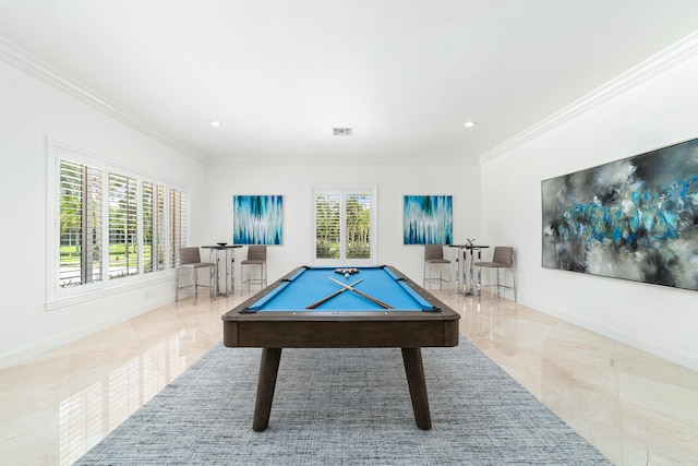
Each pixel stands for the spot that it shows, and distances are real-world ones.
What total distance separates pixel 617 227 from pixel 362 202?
13.3 feet

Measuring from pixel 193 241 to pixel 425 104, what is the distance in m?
4.83

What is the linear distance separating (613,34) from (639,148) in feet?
4.18

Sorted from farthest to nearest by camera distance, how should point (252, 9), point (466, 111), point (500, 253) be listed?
point (500, 253), point (466, 111), point (252, 9)

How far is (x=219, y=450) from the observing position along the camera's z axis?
1.54 meters

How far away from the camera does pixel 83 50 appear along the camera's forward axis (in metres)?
2.54

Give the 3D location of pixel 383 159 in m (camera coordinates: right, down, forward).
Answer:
(0.71, -1.52, 6.03)

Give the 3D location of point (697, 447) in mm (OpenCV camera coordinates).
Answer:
(1898, 1170, 1579)

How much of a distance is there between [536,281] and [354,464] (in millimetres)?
4220

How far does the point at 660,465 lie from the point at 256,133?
16.7 feet

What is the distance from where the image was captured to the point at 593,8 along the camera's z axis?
80.9 inches

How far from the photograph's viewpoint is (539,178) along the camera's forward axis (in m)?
4.39

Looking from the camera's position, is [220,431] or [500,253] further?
[500,253]

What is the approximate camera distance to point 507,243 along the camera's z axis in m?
5.22

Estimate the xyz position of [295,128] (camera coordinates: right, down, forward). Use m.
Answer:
(-0.80, -1.55, 4.30)

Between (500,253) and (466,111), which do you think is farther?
(500,253)

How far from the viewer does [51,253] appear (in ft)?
9.69

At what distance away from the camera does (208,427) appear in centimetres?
173

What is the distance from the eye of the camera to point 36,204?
281 centimetres

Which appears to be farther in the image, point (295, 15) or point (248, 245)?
point (248, 245)

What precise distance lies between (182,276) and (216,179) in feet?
6.82

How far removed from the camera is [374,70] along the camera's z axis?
2.79 meters

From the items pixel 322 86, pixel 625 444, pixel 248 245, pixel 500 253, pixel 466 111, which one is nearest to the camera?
pixel 625 444
